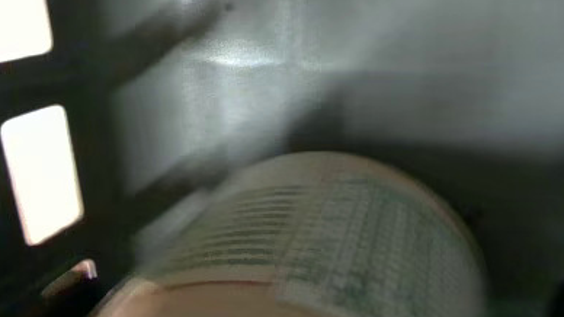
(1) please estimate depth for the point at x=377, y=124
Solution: The depth is 10.1 cm.
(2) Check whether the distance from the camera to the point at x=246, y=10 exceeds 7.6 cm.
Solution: Yes.
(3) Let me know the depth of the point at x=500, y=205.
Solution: That's 9.8 cm.
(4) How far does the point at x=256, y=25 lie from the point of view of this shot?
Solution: I'd say 10.1 cm.
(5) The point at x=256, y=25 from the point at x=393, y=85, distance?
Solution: Looks like 3.2 cm.
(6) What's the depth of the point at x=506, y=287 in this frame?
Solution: It's roughly 10.5 cm from the lens.
